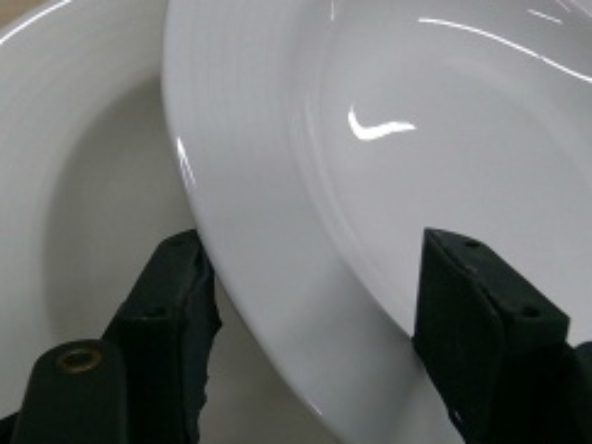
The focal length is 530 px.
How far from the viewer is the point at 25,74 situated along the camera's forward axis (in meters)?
0.134

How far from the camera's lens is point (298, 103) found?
12.2 centimetres

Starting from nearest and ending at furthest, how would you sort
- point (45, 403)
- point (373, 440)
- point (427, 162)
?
point (45, 403) → point (373, 440) → point (427, 162)

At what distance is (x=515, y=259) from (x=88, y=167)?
5.06 inches

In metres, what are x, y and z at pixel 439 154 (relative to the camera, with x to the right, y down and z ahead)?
(0.045, -0.021, 0.168)

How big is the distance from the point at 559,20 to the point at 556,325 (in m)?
0.161

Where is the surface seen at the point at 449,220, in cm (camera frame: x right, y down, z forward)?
(4.6, 0.0, 16.0)

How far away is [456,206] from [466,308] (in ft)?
0.293

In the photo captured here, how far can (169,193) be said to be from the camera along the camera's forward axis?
0.166 m

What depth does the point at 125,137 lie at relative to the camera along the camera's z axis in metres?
0.155

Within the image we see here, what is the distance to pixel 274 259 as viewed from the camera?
0.296 ft

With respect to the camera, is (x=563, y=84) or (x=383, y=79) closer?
(x=383, y=79)

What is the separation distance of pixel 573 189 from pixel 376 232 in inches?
3.49

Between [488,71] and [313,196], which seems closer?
[313,196]

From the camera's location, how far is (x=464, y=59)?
18.5 cm

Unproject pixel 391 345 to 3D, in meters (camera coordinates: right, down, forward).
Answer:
(0.017, 0.022, 0.094)

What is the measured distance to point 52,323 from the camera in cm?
11.6

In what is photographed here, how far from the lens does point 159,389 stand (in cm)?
7.2

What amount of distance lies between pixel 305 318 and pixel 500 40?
0.145 meters

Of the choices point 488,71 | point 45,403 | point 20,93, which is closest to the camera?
point 45,403

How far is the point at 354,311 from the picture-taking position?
0.094 metres

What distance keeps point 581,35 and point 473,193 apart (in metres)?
0.078
